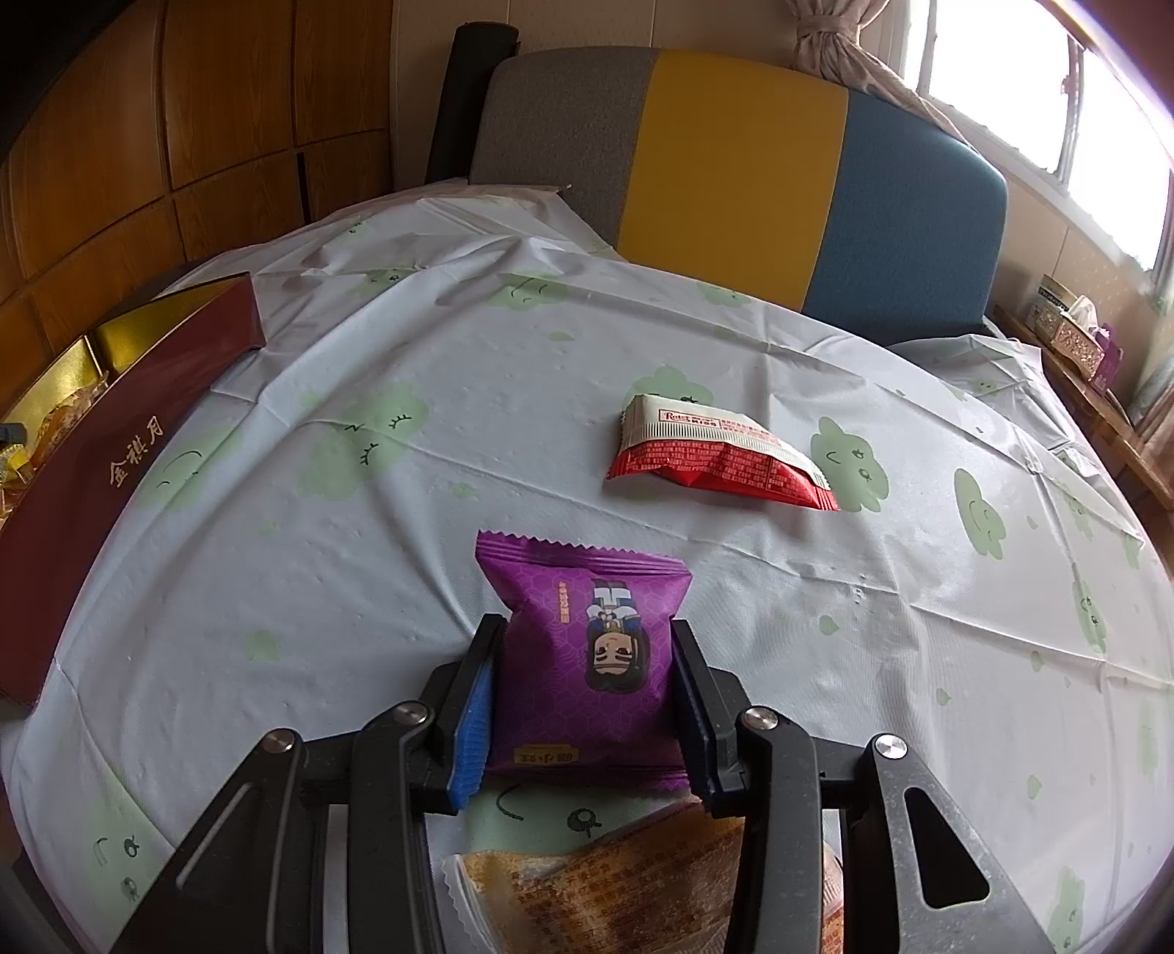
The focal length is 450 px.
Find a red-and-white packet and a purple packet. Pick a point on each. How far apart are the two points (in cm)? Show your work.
Red-and-white packet: at (695, 445), depth ≈ 16.2 cm
Purple packet: at (580, 690), depth ≈ 9.2 cm
Gap across the image ≈ 7.5 cm
Depth gap = 16.2 − 9.2 = 7.0 cm
Distance = √(gap across the image² + depth gap²) = √(7.5² + 7.0²) = 10.3 cm
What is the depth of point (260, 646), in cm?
10.7
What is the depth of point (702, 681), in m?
0.09
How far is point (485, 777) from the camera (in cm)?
9.6
